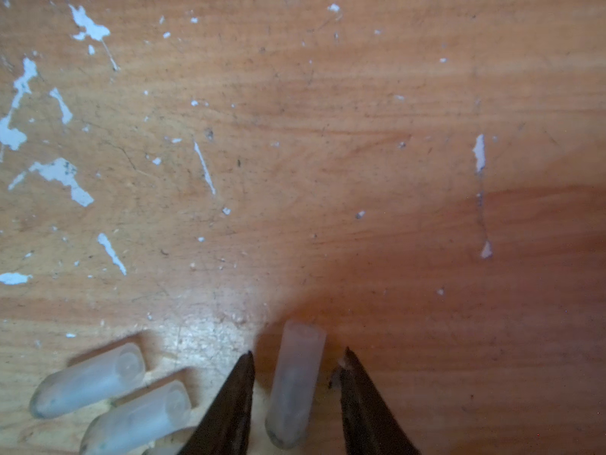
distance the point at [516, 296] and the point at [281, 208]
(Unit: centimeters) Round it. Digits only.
9
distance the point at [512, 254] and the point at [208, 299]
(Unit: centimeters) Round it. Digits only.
12
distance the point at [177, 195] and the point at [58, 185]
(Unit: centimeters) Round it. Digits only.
5
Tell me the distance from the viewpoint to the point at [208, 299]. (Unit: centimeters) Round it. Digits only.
10
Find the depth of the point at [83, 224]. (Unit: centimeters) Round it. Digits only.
10
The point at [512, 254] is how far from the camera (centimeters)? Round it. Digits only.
9
